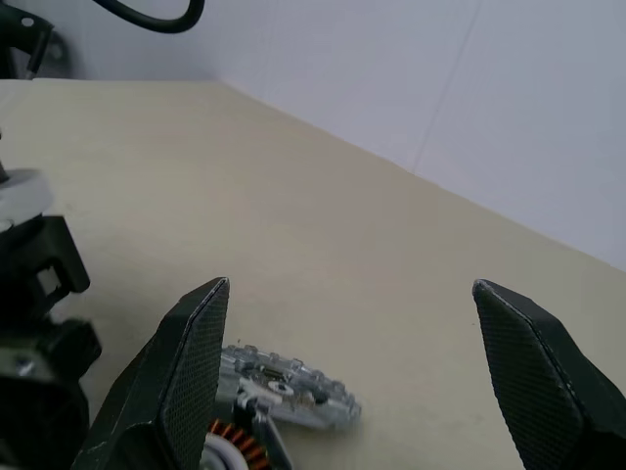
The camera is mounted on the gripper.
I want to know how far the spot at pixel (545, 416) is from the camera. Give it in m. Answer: 0.070 metres
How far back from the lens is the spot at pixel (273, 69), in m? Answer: 0.804 metres
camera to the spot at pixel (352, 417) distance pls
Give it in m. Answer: 0.203 metres
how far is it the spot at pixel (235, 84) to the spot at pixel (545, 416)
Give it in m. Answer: 0.899 metres
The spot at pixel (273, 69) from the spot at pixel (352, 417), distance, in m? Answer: 0.753 metres
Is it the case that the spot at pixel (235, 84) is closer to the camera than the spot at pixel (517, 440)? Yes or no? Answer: no
